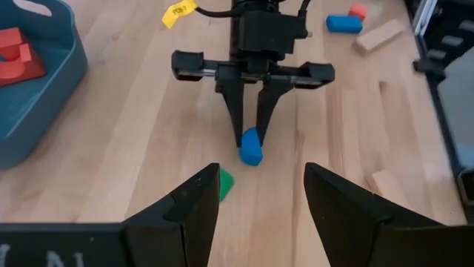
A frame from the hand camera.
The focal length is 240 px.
Operator: If the items were listed from top to bottom as they appear in the image, would the blue block seen at <341, 23> come after the plain tan block seen at <382, 182>? Return JSON.
Robot: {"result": "no"}
Operator: Would the blue block seen at <341, 23> survive a crop that discards the left half of the image? Return JSON.
Robot: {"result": "yes"}
Operator: To make more packing room between the gripper and the plain tan block seen at <382, 182>, which direction should the plain tan block seen at <382, 182> be pushed, as seen from the camera, right or left? Return JSON.
Robot: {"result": "right"}
